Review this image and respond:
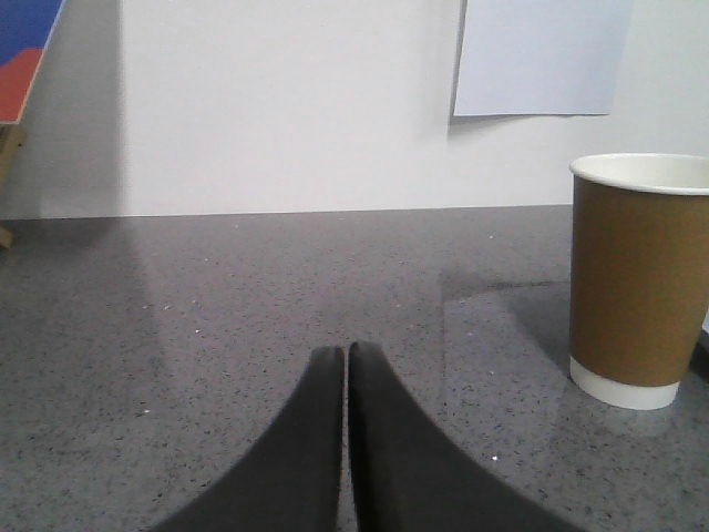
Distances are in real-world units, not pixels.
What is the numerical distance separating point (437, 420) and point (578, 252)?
4.88 inches

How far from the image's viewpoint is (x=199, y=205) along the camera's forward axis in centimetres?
68.0

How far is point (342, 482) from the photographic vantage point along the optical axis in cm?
10.4

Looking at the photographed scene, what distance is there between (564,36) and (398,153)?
22.9 cm

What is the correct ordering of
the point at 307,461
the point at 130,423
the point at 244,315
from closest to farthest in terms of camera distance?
the point at 307,461 → the point at 130,423 → the point at 244,315

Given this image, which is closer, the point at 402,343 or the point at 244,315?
the point at 402,343

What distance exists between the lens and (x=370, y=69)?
0.639m

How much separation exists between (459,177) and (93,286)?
1.434 feet

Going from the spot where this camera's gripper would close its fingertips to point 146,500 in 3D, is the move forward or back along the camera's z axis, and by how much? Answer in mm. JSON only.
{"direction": "forward", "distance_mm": 130}

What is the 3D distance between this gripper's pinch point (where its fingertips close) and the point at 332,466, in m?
0.047

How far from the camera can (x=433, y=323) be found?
0.407 meters

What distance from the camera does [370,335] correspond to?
1.283 feet

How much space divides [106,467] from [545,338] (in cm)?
28.5

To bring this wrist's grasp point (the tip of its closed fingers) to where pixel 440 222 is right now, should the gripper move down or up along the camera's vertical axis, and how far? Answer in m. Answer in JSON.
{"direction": "up", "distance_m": 0.053}

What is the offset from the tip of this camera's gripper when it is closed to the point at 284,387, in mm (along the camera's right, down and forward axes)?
(-36, 58, 210)

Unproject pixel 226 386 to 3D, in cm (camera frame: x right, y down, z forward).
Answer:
(-7.1, 8.8, 33.3)

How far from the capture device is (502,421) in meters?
0.299

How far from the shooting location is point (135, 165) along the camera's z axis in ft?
2.156

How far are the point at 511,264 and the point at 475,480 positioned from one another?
0.473 metres

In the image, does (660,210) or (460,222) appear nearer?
(660,210)

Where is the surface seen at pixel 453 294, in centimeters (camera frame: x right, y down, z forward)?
(9.2, 4.4, 45.7)

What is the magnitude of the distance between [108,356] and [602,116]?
609 millimetres

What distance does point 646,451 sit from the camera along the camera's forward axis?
277mm

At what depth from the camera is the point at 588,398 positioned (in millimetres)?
319

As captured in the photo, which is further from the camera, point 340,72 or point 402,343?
point 340,72

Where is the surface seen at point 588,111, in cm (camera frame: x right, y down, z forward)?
(29.8, -15.8, 66.9)

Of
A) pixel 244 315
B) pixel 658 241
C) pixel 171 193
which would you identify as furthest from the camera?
pixel 171 193
